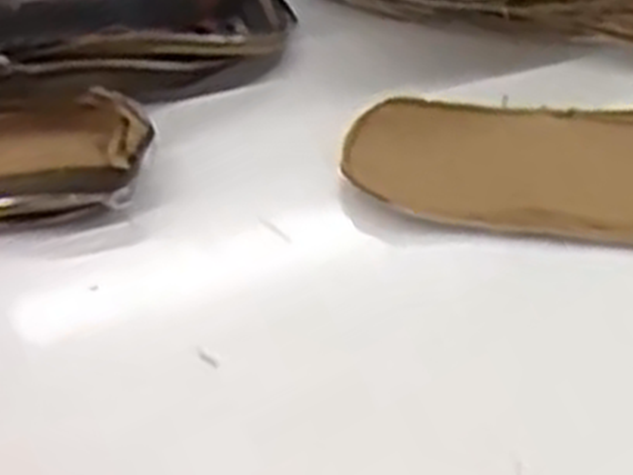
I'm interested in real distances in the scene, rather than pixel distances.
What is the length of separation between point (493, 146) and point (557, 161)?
0.091ft

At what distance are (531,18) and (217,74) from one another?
0.147 m

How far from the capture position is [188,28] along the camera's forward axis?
0.517 m

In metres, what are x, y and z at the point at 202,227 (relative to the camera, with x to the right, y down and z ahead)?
(-0.043, -0.004, 0.471)

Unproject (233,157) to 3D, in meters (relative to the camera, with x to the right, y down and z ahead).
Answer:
(-0.033, -0.033, 0.496)

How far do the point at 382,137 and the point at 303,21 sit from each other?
10.5 centimetres

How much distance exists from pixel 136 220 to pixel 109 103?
0.056 meters

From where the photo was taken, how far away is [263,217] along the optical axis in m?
0.470

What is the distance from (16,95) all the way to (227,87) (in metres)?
0.090

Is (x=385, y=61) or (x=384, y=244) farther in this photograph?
(x=385, y=61)

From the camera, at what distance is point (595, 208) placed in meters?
0.467

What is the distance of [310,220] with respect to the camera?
466mm

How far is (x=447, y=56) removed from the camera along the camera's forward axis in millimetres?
543

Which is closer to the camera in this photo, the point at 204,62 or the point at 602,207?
the point at 602,207

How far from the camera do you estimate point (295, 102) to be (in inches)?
20.45

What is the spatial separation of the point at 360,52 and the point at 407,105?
0.055 m

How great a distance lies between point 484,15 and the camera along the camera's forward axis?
0.549 m

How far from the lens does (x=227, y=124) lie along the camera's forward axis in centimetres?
51.4

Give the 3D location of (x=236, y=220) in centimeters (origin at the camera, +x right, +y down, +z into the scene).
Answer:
(-3.0, -0.7, 47.0)

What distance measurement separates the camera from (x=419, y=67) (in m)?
0.533

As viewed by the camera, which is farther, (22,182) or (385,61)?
(385,61)
